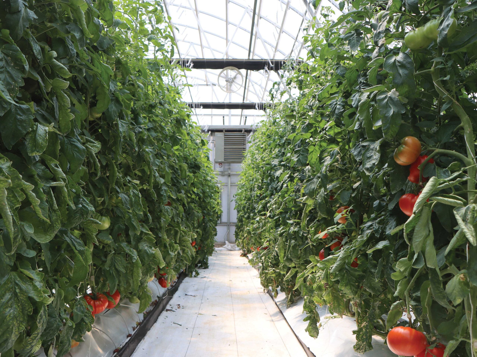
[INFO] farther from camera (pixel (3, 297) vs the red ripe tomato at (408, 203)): the red ripe tomato at (408, 203)
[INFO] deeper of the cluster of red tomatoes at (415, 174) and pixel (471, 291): the cluster of red tomatoes at (415, 174)
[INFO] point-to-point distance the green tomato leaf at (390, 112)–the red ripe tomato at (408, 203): 216 mm
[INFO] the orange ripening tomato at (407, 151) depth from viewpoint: 1217 mm
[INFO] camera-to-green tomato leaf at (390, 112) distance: 1192 mm
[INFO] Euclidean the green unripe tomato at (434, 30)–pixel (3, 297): 1050 mm
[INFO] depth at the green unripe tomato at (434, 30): 1135 mm
